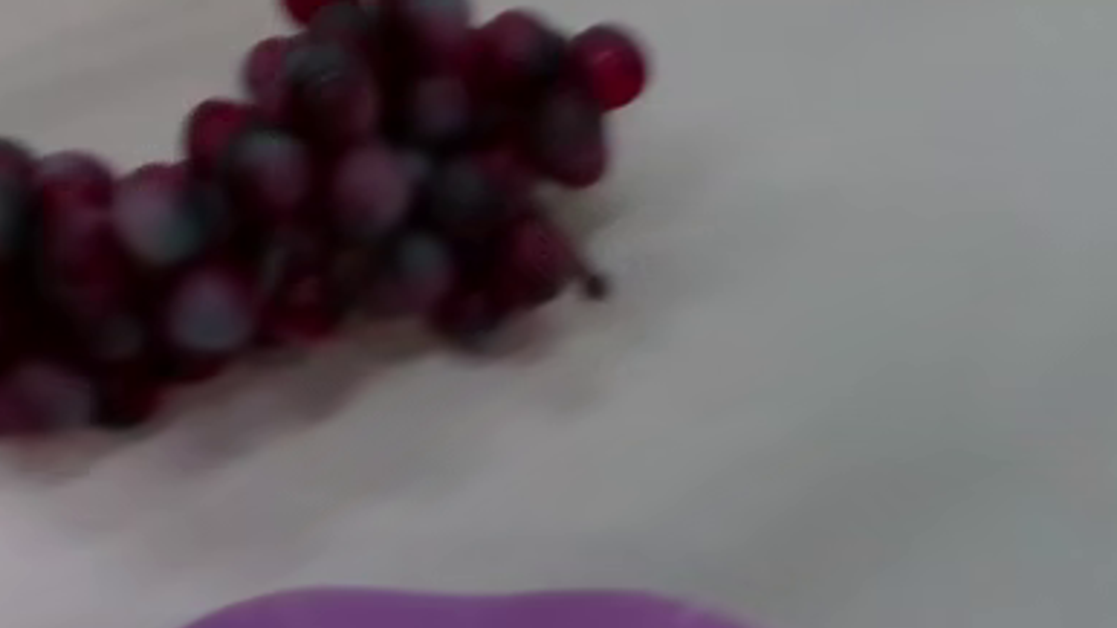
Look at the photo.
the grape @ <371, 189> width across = 1.7 cm
